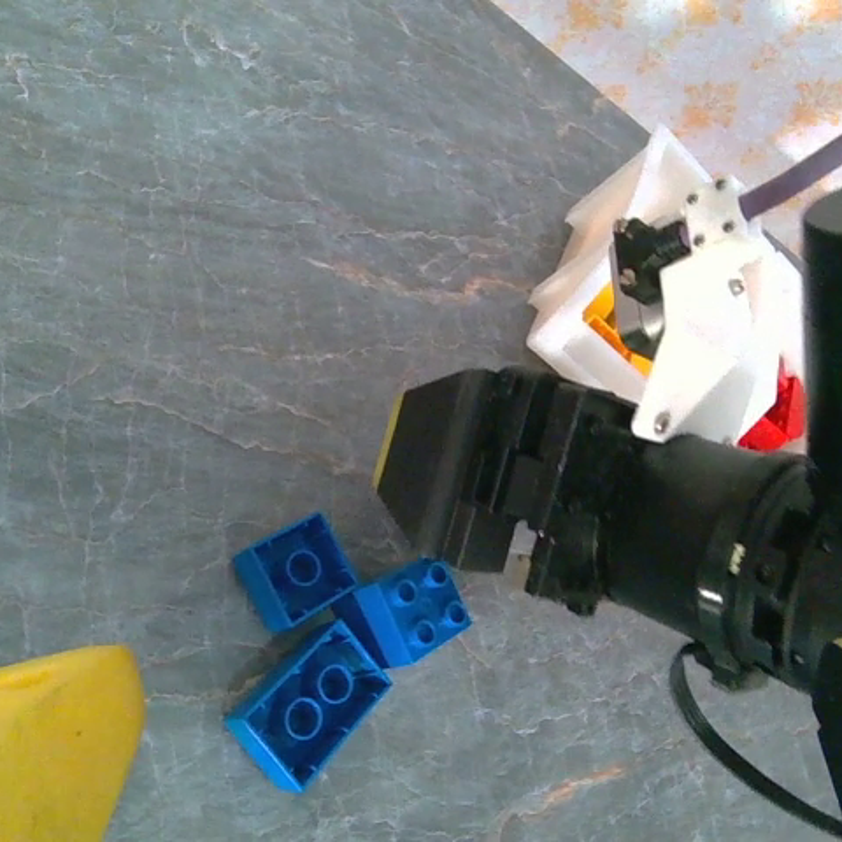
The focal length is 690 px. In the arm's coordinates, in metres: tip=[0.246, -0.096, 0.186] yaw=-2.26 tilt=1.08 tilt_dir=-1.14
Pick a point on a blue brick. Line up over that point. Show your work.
Blue brick: at (295, 570)
Where the gripper would land: (136, 730)
Offset right in the image ≈ 0.041 m
Offset up in the image ≈ 0.054 m
Image right, in the arm's axes = (cos(yaw), sin(yaw)) = (cos(-2.26), sin(-2.26)) = (-0.636, -0.772)
Image up, in the arm's axes = (-sin(yaw), cos(yaw)) = (0.772, -0.636)
Move = offset right × image right + offset up × image up = 0.041 × (-0.636, -0.772) + 0.054 × (0.772, -0.636) = (0.016, -0.066) m
New position = tip + move = (0.246, -0.096) + (0.016, -0.066) = (0.262, -0.162) m
Distance to move = √(0.016² + (-0.066)²) = 0.068 m
Lined up to begin with (within 0.02 m)? 0.068 ≥ 0.02, so no
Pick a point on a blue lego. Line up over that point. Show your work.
Blue lego: at (311, 702)
Where the gripper would land: (136, 730)
Offset right in the image ≈ 0.048 m
Offset up in the image ≈ 0.009 m
Image right, in the arm's axes = (cos(yaw), sin(yaw)) = (cos(-2.26), sin(-2.26)) = (-0.636, -0.772)
Image up, in the arm's axes = (-sin(yaw), cos(yaw)) = (0.772, -0.636)
Move = offset right × image right + offset up × image up = 0.048 × (-0.636, -0.772) + 0.009 × (0.772, -0.636) = (-0.024, -0.043) m
New position = tip + move = (0.246, -0.096) + (-0.024, -0.043) = (0.222, -0.139) m
Distance to move = √((-0.024)² + (-0.043)²) = 0.049 m
Lined up to begin with (within 0.02 m)? 0.049 ≥ 0.02, so no
